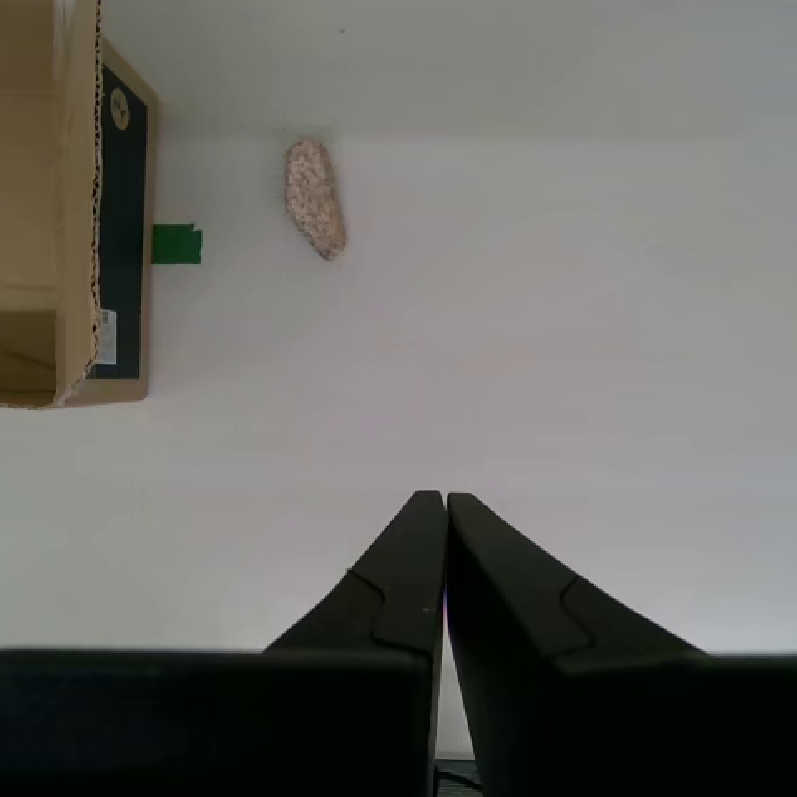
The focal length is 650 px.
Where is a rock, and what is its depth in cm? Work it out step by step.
Location: (314, 208)
Edges: (300, 141), (324, 258)
Apparent size = √((324 − 300)² + (258 − 141)²) = 119 px
Physical size ≈ 7.1 cm
Distance = focal length × physical size ÷ apparent size = 650 × 7.1 ÷ 119 = 38.8 cm
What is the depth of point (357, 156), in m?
0.397
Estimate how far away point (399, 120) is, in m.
0.395
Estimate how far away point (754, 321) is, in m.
0.387
